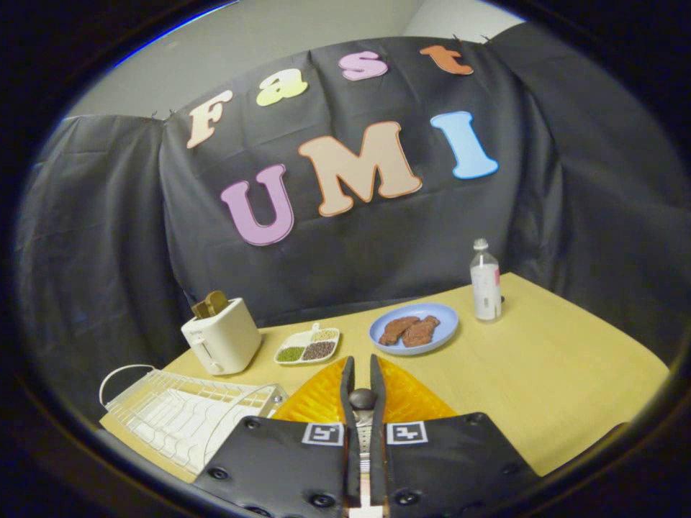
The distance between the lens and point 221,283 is 92.5 cm.
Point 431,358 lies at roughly 36.3 cm from the camera.
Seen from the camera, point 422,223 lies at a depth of 74.4 cm.
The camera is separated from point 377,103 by 67.9 cm.
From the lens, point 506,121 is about 55.2 cm away.
